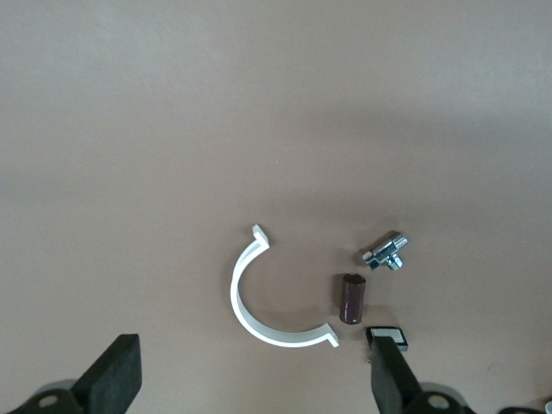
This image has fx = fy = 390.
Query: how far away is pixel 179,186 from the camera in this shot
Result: 47.9 centimeters.
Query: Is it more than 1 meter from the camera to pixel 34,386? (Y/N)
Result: N
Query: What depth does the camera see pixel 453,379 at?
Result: Maybe 57.9 centimeters.
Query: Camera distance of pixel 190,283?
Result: Pixel 190,283 sits about 52.0 centimeters away.
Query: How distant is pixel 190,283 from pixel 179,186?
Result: It's about 13.3 centimeters.
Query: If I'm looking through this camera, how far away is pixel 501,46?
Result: Looks like 43.7 centimeters.
